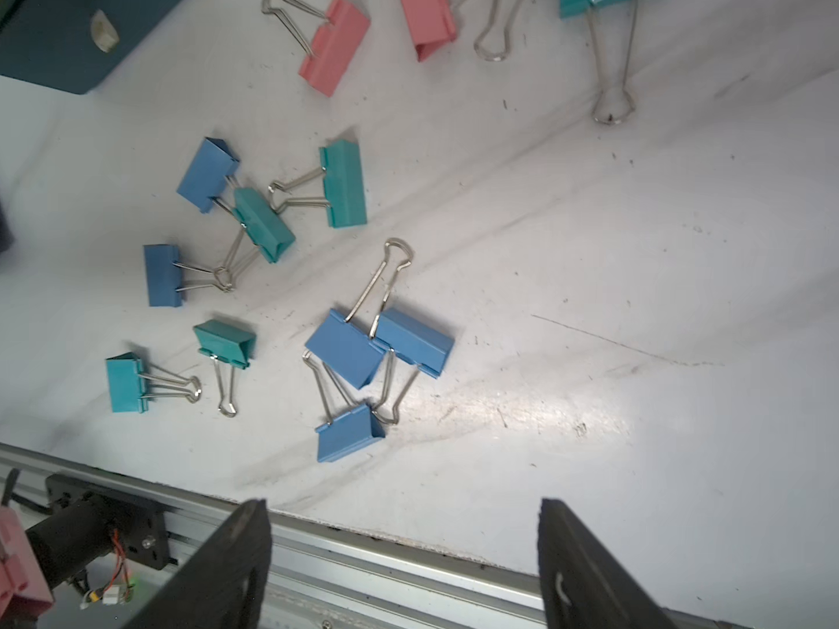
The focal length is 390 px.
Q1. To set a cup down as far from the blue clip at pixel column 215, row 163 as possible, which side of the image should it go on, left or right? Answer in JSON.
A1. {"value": "right"}

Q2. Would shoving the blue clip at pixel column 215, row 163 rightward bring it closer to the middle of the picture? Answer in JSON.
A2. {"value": "yes"}

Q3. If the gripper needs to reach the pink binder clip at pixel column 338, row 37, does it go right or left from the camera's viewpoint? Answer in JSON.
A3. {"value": "left"}

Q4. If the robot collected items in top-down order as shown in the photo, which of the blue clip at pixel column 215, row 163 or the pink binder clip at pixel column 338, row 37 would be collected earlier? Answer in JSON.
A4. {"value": "the pink binder clip"}

